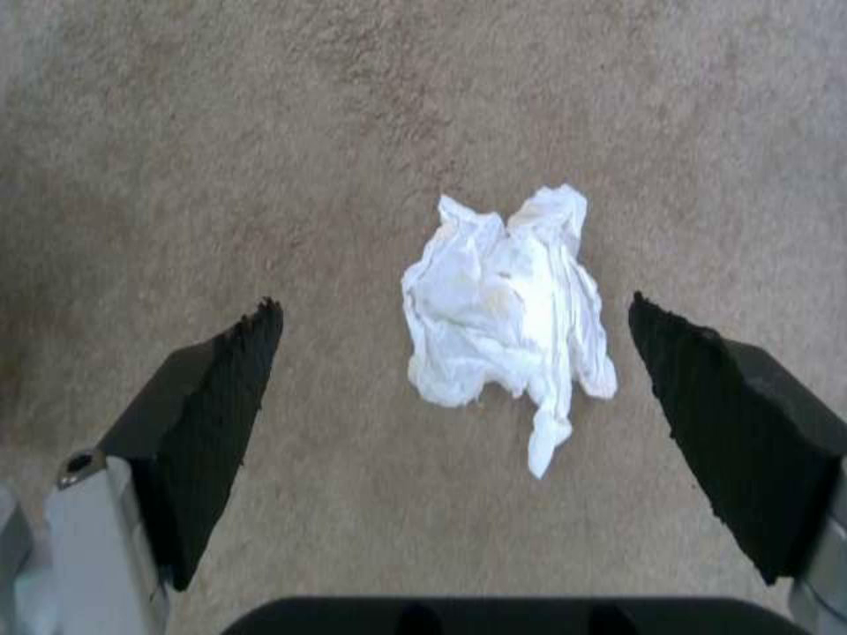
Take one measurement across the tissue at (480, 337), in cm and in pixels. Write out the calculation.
True size ~ 9.8 cm
Edge pixels: (412, 343), (603, 327)
Size in pixels = sqrt((603 - 412)**2 + (343 - 327)**2) = 192 px
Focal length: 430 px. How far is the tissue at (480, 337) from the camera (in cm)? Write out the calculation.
Distance = focal length * true size / size in pixels = 430 * 9.8 / 192 = 21.9 cm
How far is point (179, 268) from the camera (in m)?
0.263
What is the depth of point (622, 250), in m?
0.231
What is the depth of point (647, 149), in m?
0.235
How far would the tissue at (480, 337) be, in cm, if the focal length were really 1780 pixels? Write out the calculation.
Distance = focal length * true size / size in pixels = 1780 * 9.8 / 192 = 90.9 cm
